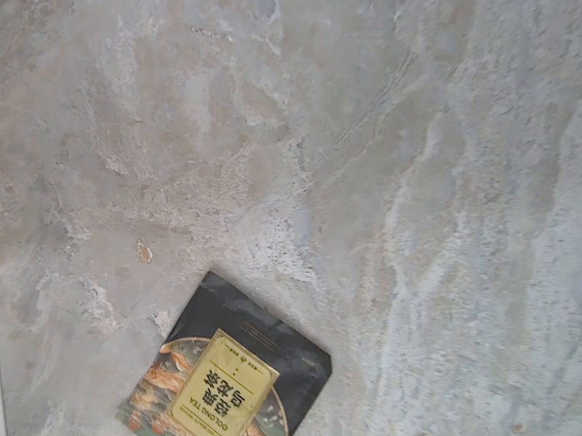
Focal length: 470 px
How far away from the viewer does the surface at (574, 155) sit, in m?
about 0.282 metres
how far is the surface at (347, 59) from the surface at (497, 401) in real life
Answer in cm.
about 18.1 centimetres
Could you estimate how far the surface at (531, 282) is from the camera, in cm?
about 26.6 centimetres
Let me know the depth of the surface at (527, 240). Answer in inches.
about 10.6 inches
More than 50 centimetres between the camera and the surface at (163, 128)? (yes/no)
no
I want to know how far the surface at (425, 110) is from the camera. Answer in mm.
about 282 millimetres
